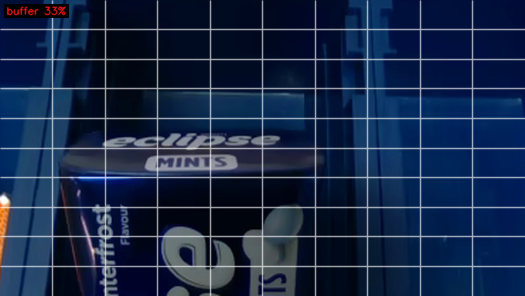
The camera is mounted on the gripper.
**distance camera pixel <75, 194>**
6.2 centimetres

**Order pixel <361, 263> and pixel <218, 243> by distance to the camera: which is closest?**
pixel <218, 243>

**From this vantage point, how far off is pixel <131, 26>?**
17.6 centimetres

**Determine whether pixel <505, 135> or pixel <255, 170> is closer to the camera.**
pixel <255, 170>

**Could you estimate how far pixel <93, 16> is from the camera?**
15.7 centimetres

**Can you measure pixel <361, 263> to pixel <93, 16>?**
11.8 centimetres

